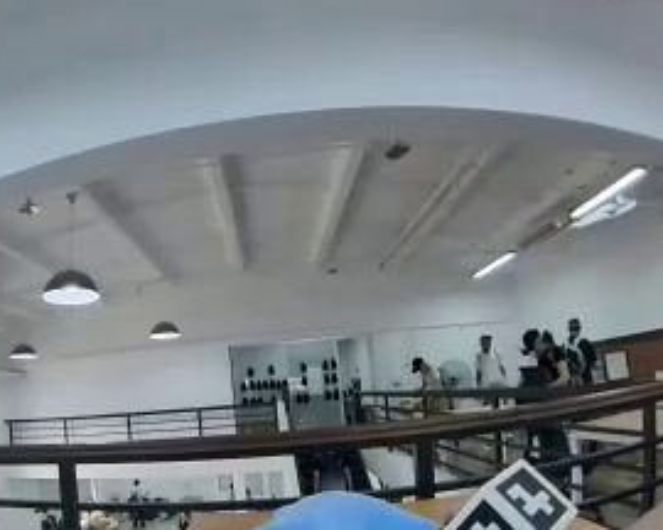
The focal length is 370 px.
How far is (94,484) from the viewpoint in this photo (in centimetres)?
489.3

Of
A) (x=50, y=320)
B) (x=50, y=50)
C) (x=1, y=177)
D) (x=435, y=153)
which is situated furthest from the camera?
(x=50, y=320)

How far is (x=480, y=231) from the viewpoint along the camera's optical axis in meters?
6.391

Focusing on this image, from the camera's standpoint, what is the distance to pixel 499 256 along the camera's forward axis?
6382mm

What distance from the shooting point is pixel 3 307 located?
441.3 centimetres

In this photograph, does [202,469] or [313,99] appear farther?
[202,469]

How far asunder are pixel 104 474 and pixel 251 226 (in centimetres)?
509.7

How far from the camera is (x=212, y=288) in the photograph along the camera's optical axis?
6.130 metres

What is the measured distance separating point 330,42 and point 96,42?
104.9 centimetres

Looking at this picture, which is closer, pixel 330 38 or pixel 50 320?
pixel 330 38

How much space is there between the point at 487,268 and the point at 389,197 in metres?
2.384

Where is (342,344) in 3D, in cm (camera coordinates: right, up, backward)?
(22.2, -135.4, -647.7)

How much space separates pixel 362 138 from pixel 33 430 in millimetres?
7222

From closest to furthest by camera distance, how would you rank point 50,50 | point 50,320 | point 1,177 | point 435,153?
point 1,177 < point 50,50 < point 435,153 < point 50,320

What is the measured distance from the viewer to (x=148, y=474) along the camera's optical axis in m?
5.141

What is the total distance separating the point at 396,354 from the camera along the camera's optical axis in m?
6.220

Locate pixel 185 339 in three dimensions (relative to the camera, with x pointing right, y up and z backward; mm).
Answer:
(-2407, -1198, -5795)

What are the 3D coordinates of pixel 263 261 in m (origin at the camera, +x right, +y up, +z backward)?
(-1.119, 0.084, -6.357)

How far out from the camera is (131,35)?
1.512 meters

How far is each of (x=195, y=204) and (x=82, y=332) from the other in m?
3.250

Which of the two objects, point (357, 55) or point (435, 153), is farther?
point (435, 153)

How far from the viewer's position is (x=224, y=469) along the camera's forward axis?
17.641 ft

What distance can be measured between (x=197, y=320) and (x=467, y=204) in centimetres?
446.6
